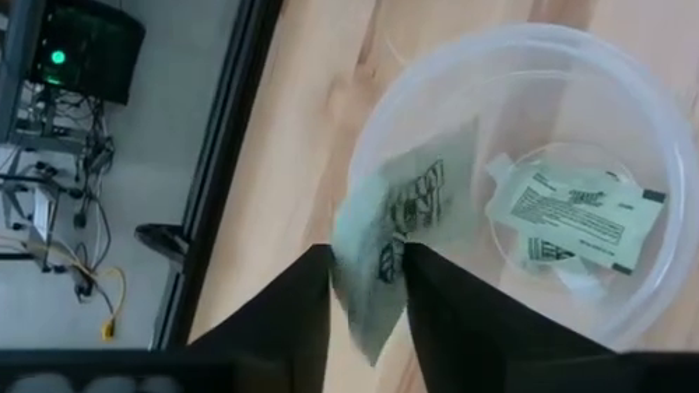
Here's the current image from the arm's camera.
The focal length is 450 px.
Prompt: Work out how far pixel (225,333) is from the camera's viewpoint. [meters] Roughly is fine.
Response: The camera is 0.06 meters from pixel (225,333).

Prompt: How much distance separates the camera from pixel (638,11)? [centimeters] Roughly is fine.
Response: Estimated at 19 centimeters.

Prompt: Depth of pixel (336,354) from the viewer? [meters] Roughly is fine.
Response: I'd say 0.28 meters.

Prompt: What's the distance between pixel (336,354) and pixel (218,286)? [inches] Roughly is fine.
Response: roughly 5 inches

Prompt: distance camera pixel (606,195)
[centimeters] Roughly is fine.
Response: Estimated at 19 centimeters.

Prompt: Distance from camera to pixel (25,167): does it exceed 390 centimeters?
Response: no

